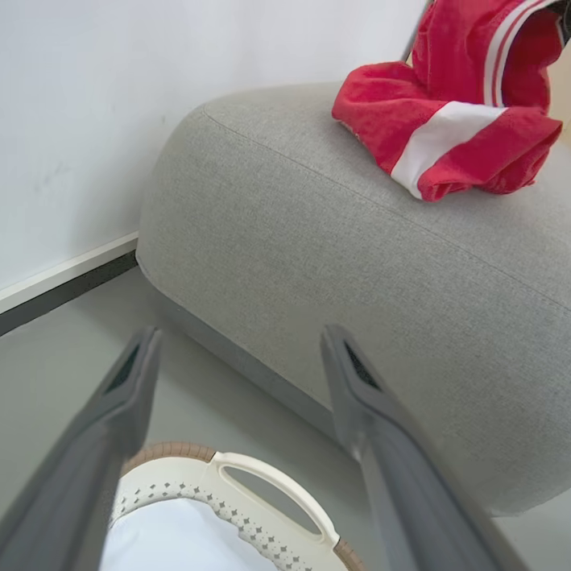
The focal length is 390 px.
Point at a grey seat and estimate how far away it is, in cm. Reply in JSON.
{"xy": [486, 291], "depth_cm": 32.8}
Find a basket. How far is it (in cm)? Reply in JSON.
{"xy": [179, 469], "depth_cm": 32.9}
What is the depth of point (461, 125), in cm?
32.5
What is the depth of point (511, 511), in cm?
38.9
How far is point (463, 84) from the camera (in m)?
0.34
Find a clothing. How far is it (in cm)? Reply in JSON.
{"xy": [447, 119], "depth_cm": 32.8}
